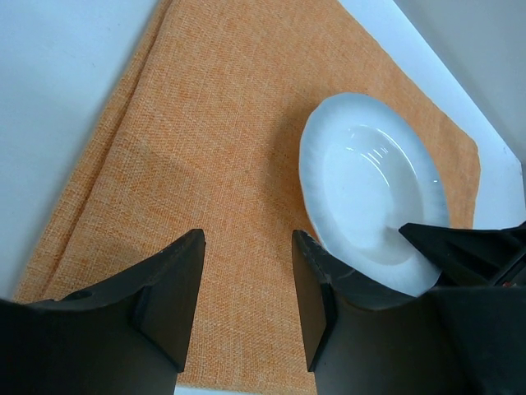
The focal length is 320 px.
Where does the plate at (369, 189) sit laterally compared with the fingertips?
Right: 0.106 metres
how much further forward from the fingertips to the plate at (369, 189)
0.120 metres
